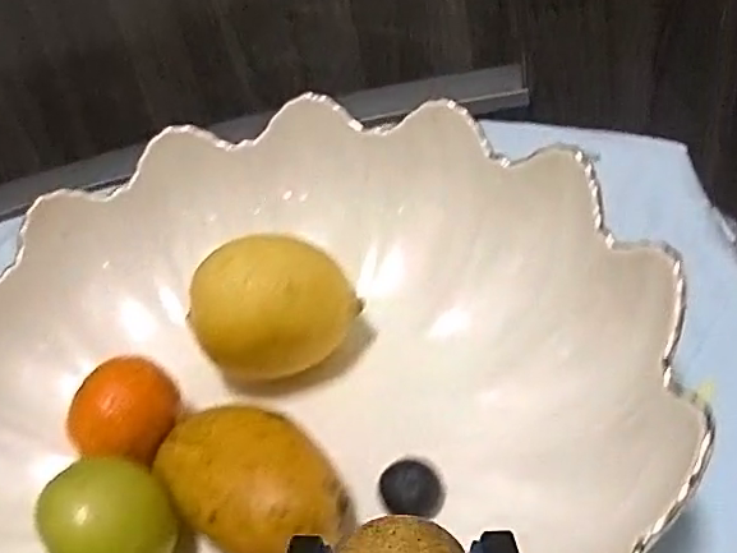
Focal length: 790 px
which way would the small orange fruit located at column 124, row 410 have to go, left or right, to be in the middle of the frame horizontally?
Right
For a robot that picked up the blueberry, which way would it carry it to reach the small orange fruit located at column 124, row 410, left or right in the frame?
Left
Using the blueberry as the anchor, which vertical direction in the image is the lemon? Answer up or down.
Up
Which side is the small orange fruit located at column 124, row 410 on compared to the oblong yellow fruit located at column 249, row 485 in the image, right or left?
Left
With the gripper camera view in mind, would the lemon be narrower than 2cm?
No
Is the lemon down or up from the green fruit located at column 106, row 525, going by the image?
Up
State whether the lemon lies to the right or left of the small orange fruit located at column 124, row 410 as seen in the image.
Right
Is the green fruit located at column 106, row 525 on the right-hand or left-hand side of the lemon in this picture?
Left
